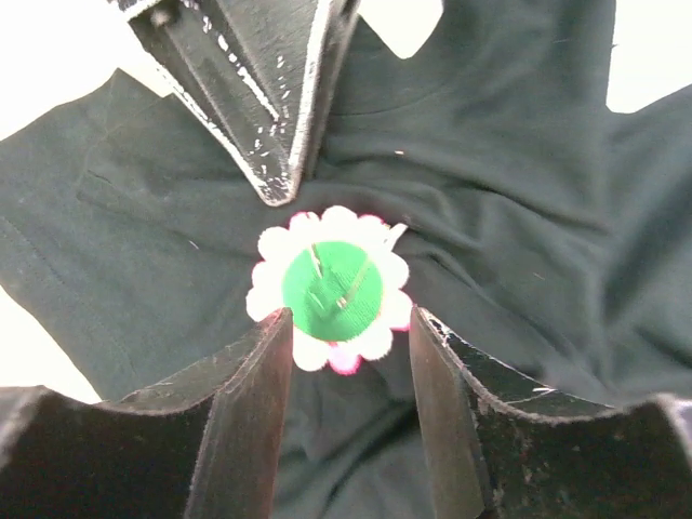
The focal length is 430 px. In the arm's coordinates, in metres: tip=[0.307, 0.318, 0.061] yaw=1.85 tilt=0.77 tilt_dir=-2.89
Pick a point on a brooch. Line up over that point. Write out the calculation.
Brooch: pixel (337, 290)
Spot straight below the gripper: (349, 304)
Error right in the image ≈ -0.005 m
Error up in the image ≈ 0.005 m
Image right, in the arm's axes = (cos(yaw), sin(yaw)) = (cos(1.85), sin(1.85)) = (-0.276, 0.961)
Image up, in the arm's axes = (-sin(yaw), cos(yaw)) = (-0.961, -0.276)
Move = error right · image right + error up · image up = -0.005 · (-0.276, 0.961) + 0.005 · (-0.961, -0.276) = (-0.003, -0.006) m
Target = tip + move = (0.307, 0.318) + (-0.003, -0.006) = (0.304, 0.312) m
Distance to move = √((-0.003)² + (-0.006)²) = 0.007 m
Already lined up (within 0.02 m)? 0.007 < 0.02, so yes
